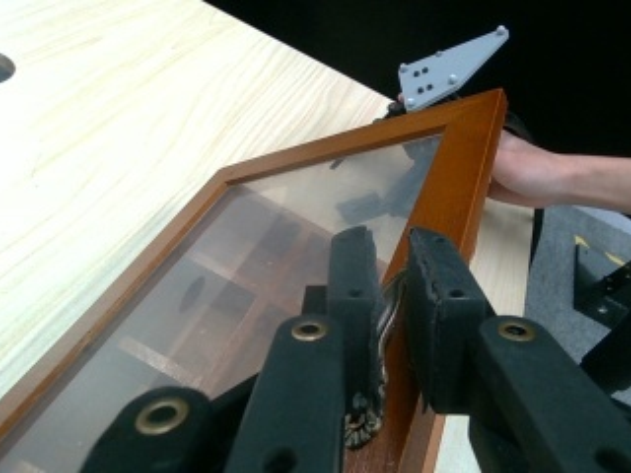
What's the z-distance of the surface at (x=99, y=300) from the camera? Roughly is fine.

26 centimeters.

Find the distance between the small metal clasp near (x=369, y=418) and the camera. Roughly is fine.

8 centimeters.

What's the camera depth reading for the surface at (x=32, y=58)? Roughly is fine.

40 centimeters.

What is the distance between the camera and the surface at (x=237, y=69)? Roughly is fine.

48 centimeters.

